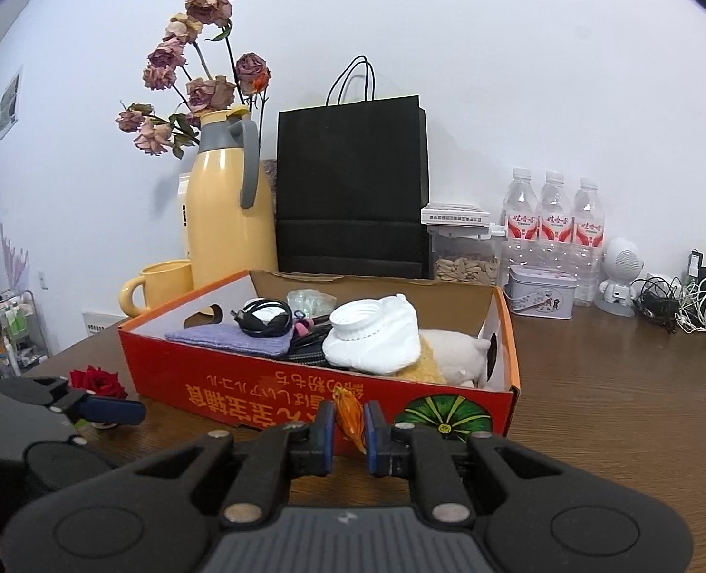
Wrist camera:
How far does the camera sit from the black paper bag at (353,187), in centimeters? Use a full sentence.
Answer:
The distance between the lens and the black paper bag at (353,187) is 55.2 cm.
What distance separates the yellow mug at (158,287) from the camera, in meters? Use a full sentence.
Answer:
In this image, the depth of the yellow mug at (158,287) is roughly 0.496 m.
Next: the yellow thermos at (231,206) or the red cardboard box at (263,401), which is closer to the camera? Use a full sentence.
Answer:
Of the yellow thermos at (231,206) and the red cardboard box at (263,401), the camera is closer to the red cardboard box.
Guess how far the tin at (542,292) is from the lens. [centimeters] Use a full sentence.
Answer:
The depth of the tin at (542,292) is 47.0 cm.
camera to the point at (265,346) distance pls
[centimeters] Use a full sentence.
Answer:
The point at (265,346) appears at a camera distance of 25.8 cm.
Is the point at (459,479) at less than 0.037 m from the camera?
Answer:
no
